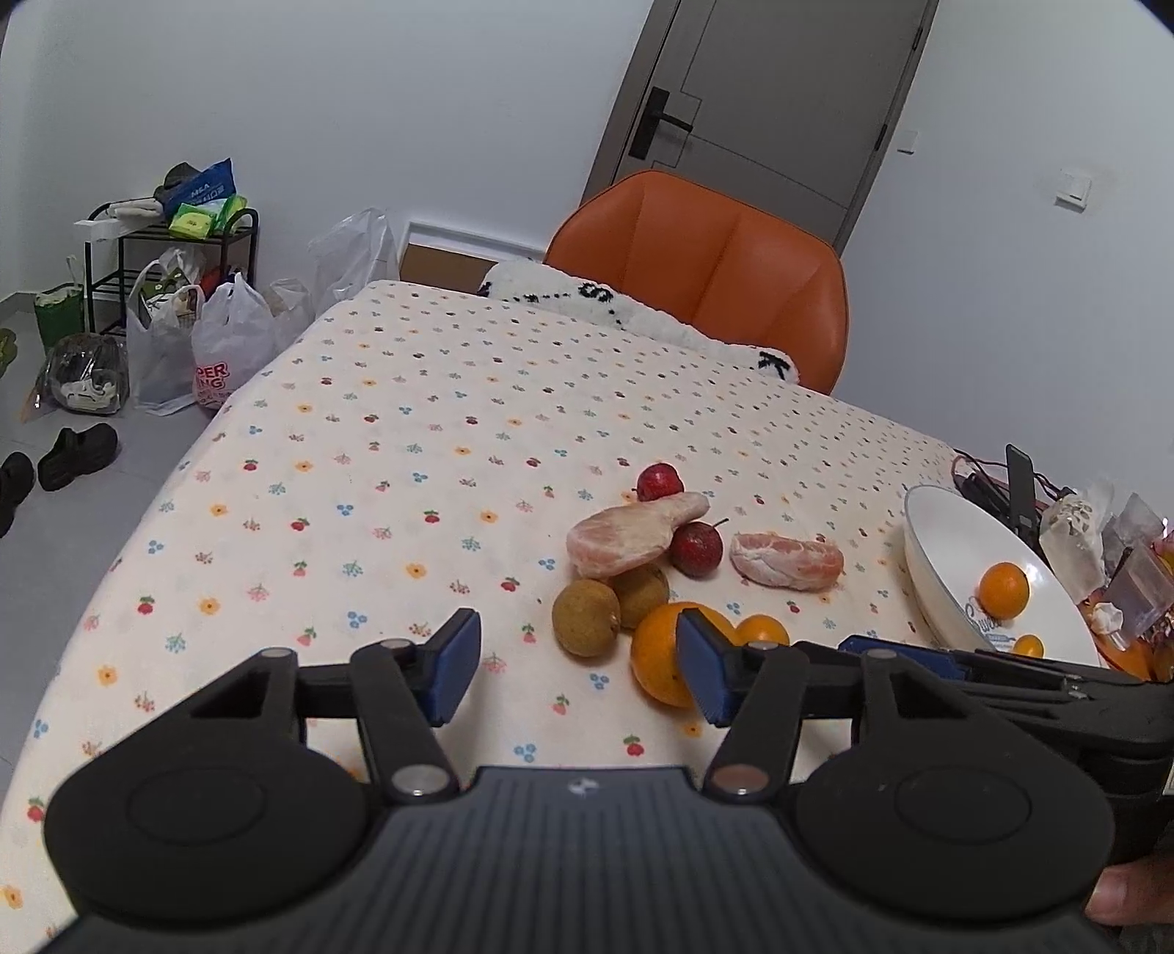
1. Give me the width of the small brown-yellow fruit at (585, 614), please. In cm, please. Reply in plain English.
In reality, the small brown-yellow fruit at (585, 614) is 2.4 cm wide.
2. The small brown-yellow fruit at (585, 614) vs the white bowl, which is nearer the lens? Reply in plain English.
Between the small brown-yellow fruit at (585, 614) and the white bowl, the one more in the foreground is the small brown-yellow fruit.
